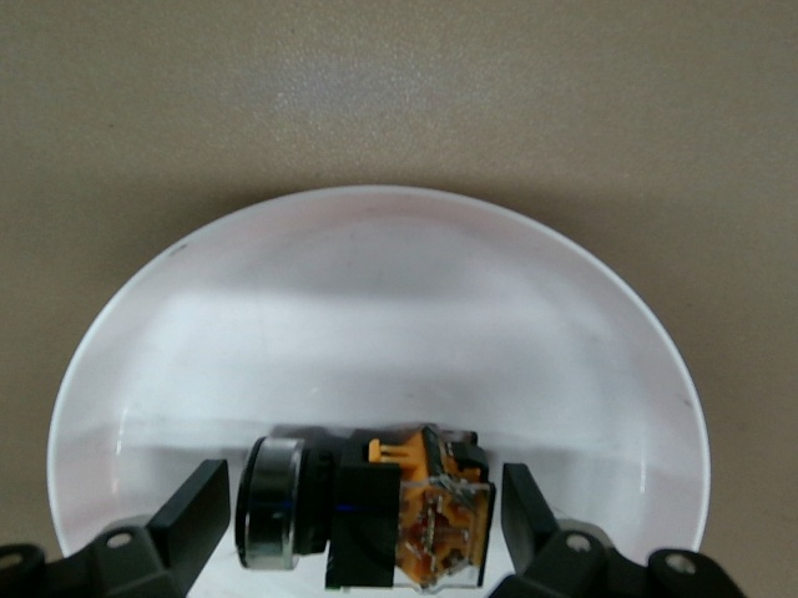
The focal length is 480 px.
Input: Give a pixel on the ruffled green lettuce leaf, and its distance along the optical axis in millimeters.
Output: I don't see any ruffled green lettuce leaf in this image.
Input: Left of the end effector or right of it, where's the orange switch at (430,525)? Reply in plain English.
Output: For the orange switch at (430,525), it's right.
